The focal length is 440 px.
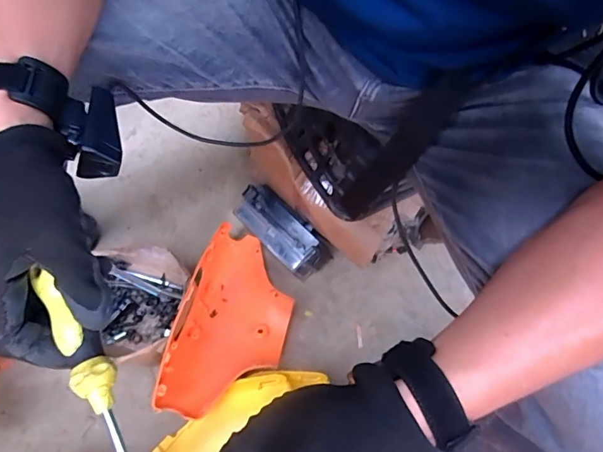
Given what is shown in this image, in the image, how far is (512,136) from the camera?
14.78 inches

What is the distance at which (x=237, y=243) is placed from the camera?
0.783m

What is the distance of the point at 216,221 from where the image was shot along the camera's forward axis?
2.666ft

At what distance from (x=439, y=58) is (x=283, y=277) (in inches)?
19.62

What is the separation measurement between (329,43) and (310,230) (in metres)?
0.405

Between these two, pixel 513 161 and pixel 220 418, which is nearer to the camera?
pixel 513 161

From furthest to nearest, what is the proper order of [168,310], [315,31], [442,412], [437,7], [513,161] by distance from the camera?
[168,310] > [315,31] > [513,161] > [437,7] > [442,412]

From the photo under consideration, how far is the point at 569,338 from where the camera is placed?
245mm

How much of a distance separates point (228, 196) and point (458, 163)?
51.4cm

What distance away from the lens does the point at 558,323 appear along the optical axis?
24.7cm

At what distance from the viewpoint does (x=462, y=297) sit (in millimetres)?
782

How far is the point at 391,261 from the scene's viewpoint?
2.642 ft

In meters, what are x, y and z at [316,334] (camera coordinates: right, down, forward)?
(0.025, 0.185, 0.750)

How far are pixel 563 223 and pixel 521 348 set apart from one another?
0.088m

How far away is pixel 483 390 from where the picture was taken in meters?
0.243

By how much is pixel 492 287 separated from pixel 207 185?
638 mm

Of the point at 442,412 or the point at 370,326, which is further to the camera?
the point at 370,326

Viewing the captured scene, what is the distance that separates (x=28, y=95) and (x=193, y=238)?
1.747ft

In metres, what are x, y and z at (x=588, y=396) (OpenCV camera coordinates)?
(0.175, 0.104, 0.276)

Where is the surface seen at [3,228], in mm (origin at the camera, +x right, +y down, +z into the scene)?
(-173, 2, 248)

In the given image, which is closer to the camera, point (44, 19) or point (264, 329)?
point (44, 19)

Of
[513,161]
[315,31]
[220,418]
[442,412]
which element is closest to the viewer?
[442,412]

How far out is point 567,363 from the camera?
0.251m
